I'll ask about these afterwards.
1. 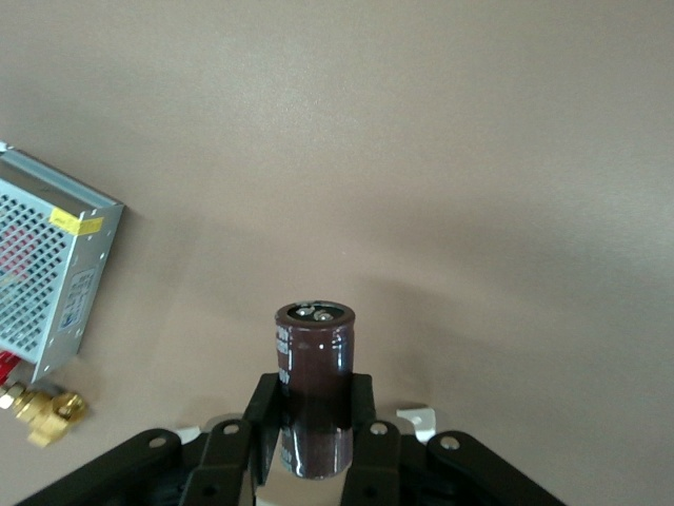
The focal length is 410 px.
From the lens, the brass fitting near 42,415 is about 11.7 in away.
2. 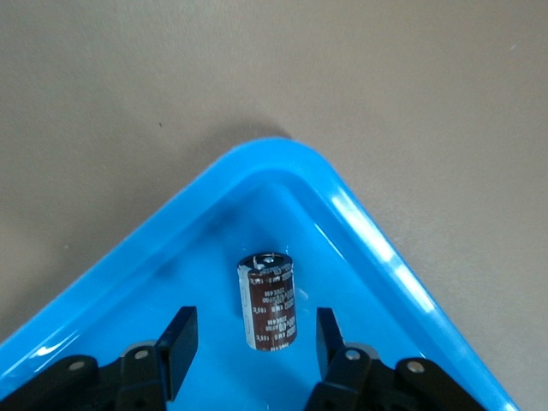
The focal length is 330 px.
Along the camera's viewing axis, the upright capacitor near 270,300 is 6.6 in out.
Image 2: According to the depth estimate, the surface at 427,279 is 8.1 in from the camera.
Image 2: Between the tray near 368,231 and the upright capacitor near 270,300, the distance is 2.4 in.
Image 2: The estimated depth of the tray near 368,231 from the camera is 6.4 in.
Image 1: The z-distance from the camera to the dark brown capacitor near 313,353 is 5.7 in.
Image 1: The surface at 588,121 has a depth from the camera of 9.0 in.
